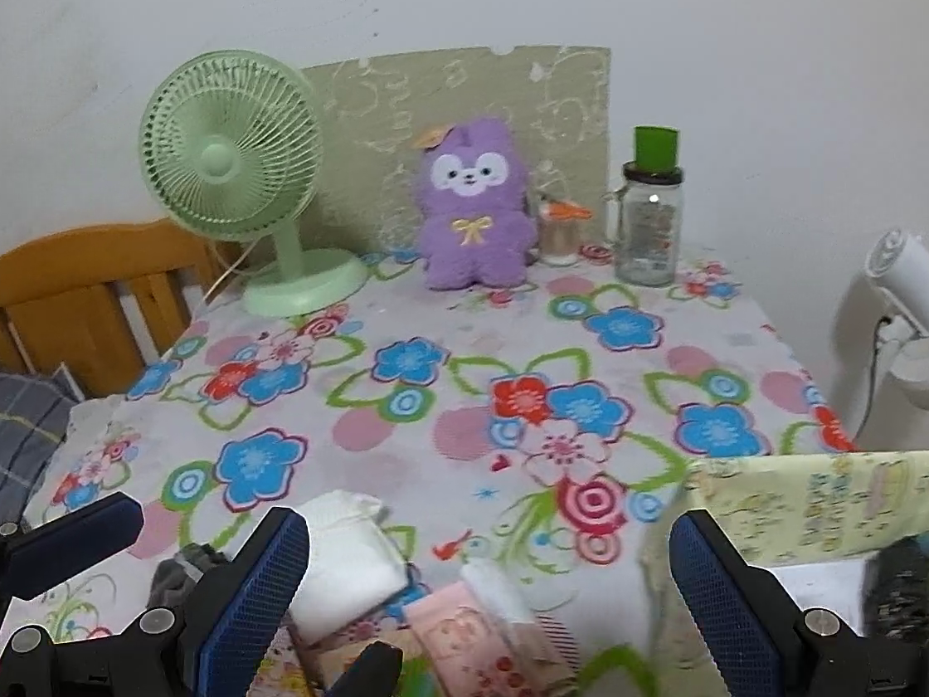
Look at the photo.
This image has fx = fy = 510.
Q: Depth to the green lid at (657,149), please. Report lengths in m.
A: around 0.501 m
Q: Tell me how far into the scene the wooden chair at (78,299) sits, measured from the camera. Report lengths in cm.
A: around 73.4 cm
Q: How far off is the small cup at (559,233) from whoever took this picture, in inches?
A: around 24.3 in
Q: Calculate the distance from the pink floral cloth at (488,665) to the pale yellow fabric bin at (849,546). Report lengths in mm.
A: around 222 mm
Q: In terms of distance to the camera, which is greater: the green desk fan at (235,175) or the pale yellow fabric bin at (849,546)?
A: the green desk fan
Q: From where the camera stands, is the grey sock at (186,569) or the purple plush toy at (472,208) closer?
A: the grey sock
